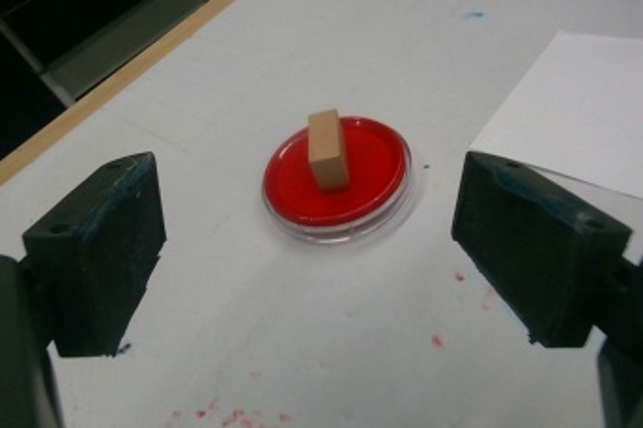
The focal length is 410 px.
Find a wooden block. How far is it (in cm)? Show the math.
Location: (328, 139)
Edges: (322, 112), (331, 190)
Size in pixels = sqrt((331 - 322)**2 + (190 - 112)**2) = 79 px
True size ~ 4.0 cm
Distance from the camera = focal length * true size / size in pixels = 410 * 4.0 / 79 = 20.8 cm
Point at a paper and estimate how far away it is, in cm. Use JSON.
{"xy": [585, 124], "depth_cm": 19.5}
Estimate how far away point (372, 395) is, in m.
0.15
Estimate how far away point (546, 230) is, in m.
0.08
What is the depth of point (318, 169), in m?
0.19
